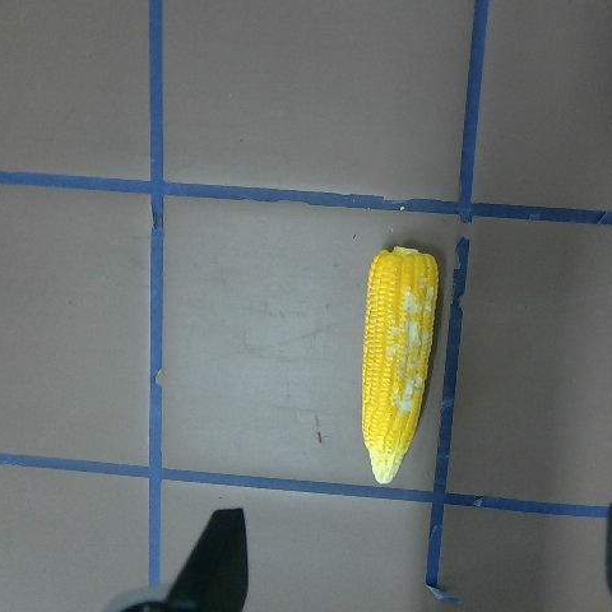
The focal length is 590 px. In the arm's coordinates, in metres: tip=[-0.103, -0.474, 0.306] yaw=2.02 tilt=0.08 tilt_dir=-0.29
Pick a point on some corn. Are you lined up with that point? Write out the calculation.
Corn: at (402, 292)
Where the gripper would land: (413, 325)
Gap right in the picture: about -0.007 m
Gap up in the picture: about 0.024 m
Picture right, in the arm's axes = (cos(yaw), sin(yaw)) = (cos(2.02), sin(2.02)) = (-0.434, 0.901)
Picture up, in the arm's axes = (-sin(yaw), cos(yaw)) = (-0.901, -0.434)
Move = gap right * picture right + gap up * picture up = -0.007 * (-0.434, 0.901) + 0.024 * (-0.901, -0.434) = (-0.019, -0.017) m
Goal = tip + move = (-0.103, -0.474) + (-0.019, -0.017) = (-0.122, -0.491) m
Length of the move = sqrt((-0.019)^2 + (-0.017)^2) = 0.025 m
Lined up (within 0.02 m)? 0.025 >= 0.02, so no
